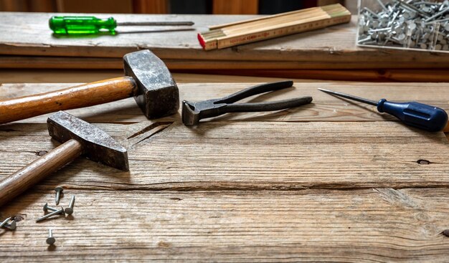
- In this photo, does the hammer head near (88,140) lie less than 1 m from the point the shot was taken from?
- yes
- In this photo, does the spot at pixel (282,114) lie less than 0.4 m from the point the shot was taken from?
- no
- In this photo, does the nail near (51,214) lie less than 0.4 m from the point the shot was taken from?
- no
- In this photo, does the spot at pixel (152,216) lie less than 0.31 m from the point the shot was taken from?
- no
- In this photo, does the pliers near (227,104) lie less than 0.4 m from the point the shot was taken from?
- no
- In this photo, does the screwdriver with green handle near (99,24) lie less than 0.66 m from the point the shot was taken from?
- no
